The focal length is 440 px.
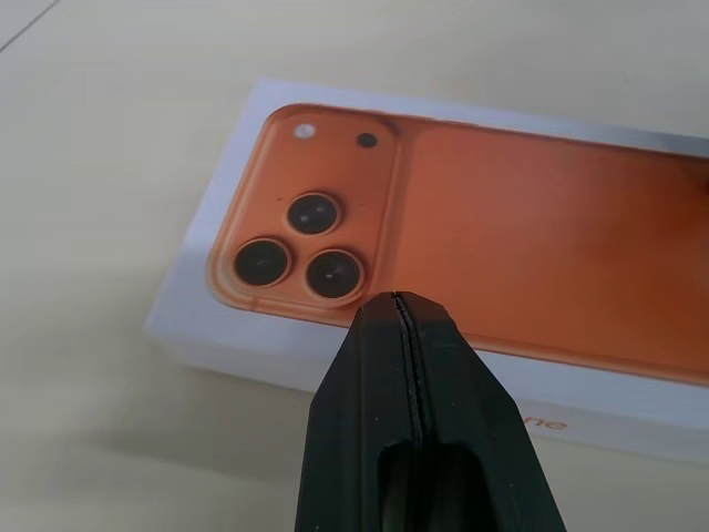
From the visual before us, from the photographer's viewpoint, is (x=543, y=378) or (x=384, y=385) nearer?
(x=384, y=385)

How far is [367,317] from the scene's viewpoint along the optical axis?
0.259ft

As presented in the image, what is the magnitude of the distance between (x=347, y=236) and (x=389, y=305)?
0.04m

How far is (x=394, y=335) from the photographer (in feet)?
0.24

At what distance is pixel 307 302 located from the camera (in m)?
0.11

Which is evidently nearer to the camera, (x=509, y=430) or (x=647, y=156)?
(x=509, y=430)

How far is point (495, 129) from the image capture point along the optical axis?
13.3 centimetres

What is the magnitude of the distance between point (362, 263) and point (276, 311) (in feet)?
0.09

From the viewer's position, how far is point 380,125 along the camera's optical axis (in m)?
0.14

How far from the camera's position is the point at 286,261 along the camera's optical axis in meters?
0.12

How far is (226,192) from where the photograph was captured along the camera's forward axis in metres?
0.13

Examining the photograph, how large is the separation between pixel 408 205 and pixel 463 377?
0.229 ft

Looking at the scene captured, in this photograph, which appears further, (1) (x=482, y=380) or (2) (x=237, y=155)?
(2) (x=237, y=155)

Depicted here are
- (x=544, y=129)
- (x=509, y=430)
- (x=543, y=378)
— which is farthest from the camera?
(x=544, y=129)

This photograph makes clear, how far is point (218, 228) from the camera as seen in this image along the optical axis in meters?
0.12

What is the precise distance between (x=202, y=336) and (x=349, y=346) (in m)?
0.05

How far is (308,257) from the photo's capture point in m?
0.12

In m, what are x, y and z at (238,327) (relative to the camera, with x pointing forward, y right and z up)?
(0.108, -0.028, -0.015)

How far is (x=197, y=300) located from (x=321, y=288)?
31 mm

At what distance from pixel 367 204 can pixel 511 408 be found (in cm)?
7.7

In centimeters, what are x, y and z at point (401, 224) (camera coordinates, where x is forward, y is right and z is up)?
(12.3, 1.3, 1.2)

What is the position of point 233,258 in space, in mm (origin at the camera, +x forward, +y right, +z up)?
(117, -32, 2)

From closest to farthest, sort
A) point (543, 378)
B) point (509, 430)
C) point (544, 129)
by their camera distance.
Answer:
point (509, 430) < point (543, 378) < point (544, 129)
